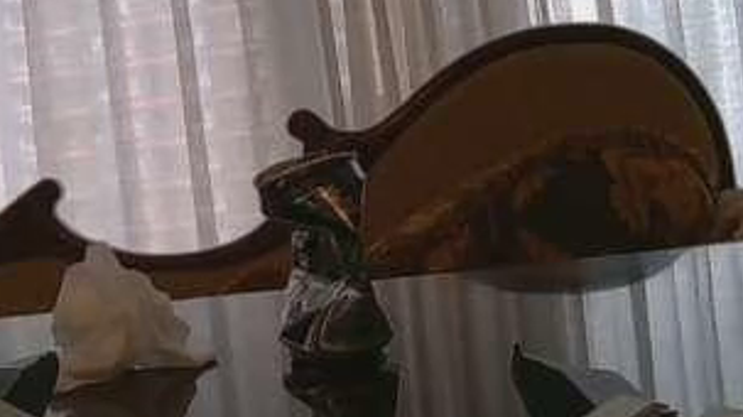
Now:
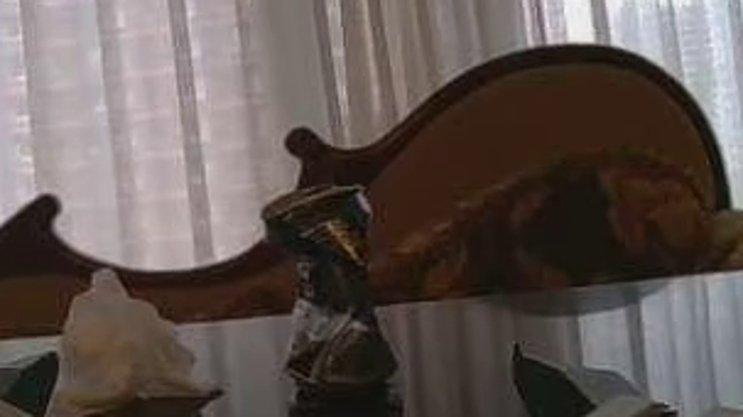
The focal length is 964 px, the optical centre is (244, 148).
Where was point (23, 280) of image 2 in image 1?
[25, 263]
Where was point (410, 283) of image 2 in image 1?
[413, 262]
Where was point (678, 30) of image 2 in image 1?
[682, 12]
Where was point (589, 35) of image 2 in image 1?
[592, 15]
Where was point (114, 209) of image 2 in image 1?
[117, 196]
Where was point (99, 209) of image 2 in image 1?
[103, 197]
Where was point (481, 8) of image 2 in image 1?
out of view
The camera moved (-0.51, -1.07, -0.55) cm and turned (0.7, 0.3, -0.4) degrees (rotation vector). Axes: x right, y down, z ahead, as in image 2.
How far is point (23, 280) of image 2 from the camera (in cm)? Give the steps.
Match in image 1: (25, 263)
Lens distortion: small
Without the rotation = (25, 263) rotated by (-0.7, -0.3, 0.4) degrees = (19, 274)
Disparity in y = 274 - 280 = -6 px, too small to triangulate
Depth ~ 196.2 cm
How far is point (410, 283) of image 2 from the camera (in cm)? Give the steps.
Match in image 1: (413, 262)
Lens distortion: small
Without the rotation = (413, 262) rotated by (-0.7, -0.3, 0.4) degrees = (407, 275)
Disparity in y = 275 - 283 = -8 px, too small to triangulate
Depth ~ 164.5 cm
